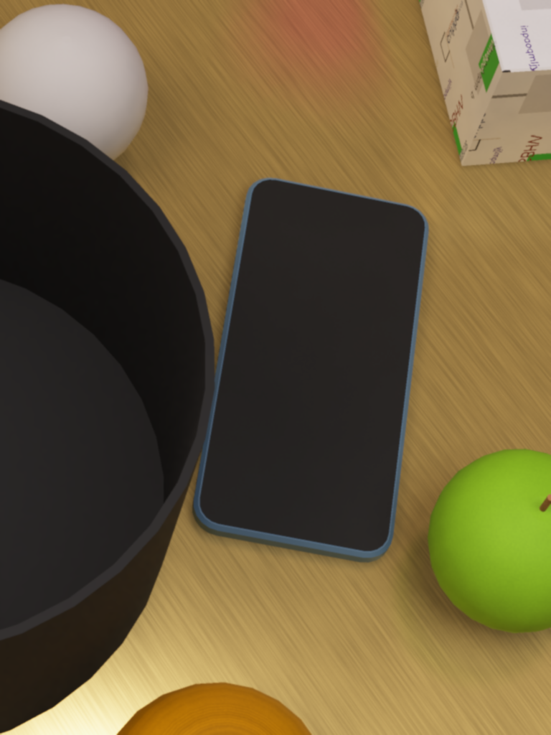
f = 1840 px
distance from camera to the phone at pixel [314, 372]?
Roughly 711 mm.
Depth to the ball at pixel [75, 73], please.
Roughly 689 mm.
What distance is the surface at [111, 537] from the camera at?
Roughly 673 mm.
Tell me the distance from the camera to the surface at [34, 709].
Roughly 631 mm.
Please report the distance between the lens and the surface at [177, 225].
Roughly 741 mm.
